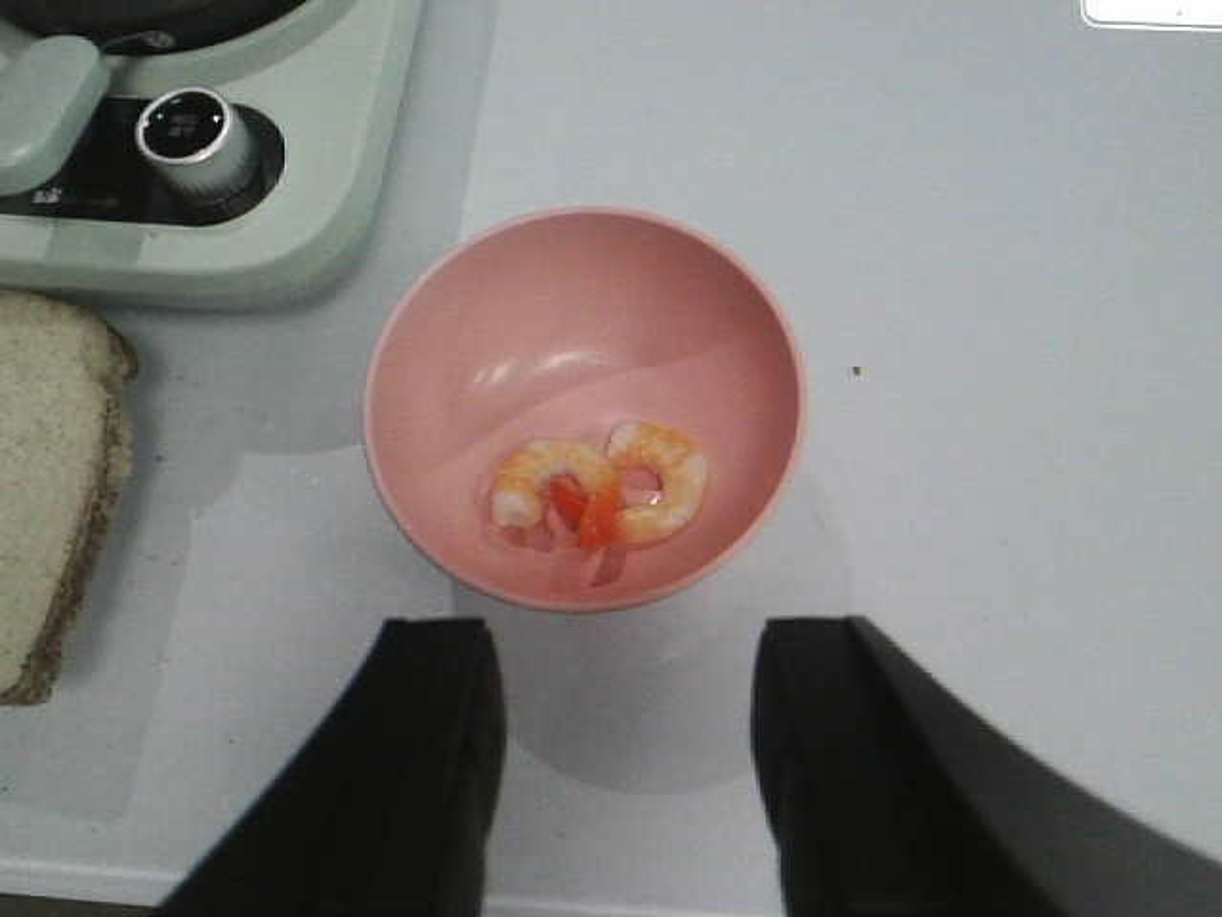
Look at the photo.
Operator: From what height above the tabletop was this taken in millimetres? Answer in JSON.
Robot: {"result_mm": 320}
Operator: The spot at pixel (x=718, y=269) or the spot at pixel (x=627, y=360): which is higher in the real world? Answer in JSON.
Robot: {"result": "spot at pixel (x=718, y=269)"}
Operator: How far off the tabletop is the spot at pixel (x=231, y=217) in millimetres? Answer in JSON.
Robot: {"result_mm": 61}
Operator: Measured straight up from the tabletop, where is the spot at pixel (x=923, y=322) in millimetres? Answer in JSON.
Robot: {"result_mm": 0}
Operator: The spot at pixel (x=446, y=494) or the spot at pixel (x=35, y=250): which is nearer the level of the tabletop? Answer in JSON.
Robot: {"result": "spot at pixel (x=446, y=494)"}
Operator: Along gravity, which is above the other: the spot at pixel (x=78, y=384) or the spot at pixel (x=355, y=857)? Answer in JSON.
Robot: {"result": "spot at pixel (x=355, y=857)"}
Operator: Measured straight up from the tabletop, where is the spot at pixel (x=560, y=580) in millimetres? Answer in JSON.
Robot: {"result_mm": 18}
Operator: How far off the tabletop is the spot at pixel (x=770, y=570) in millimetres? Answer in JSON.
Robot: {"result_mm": 0}
